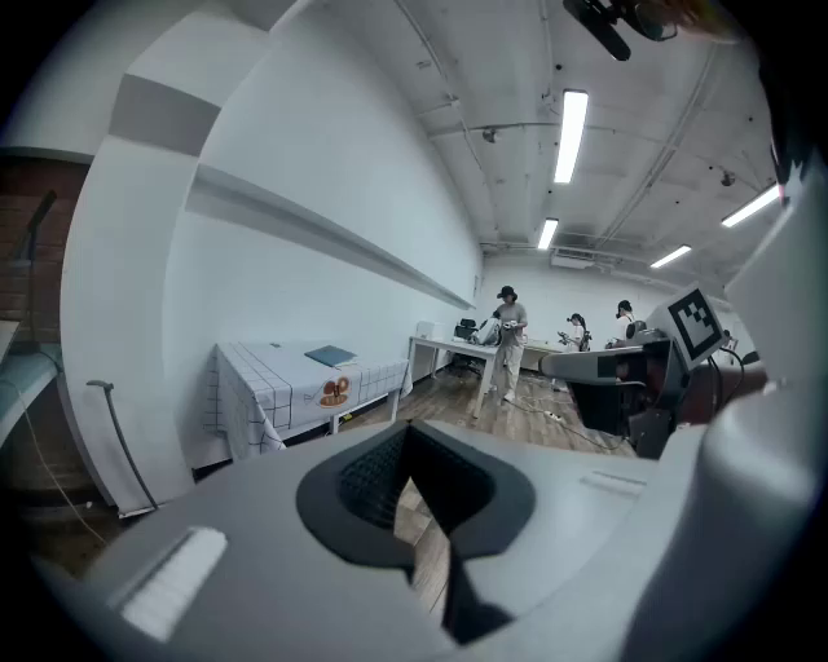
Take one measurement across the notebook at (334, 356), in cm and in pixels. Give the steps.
Real span ~ 21.4 cm
Edges: (307, 356), (355, 356)
Apparent span = 355 - 307 = 48 px
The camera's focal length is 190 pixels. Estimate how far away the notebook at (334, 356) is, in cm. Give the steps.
Depth = focal length * real span / apparent span = 190 * 21.4 / 48 = 84.7 cm
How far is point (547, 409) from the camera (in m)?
2.343
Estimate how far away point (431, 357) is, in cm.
305.3
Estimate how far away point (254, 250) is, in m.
0.762
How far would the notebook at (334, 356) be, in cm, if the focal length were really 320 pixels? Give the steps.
Depth = focal length * real span / apparent span = 320 * 21.4 / 48 = 142.7 cm
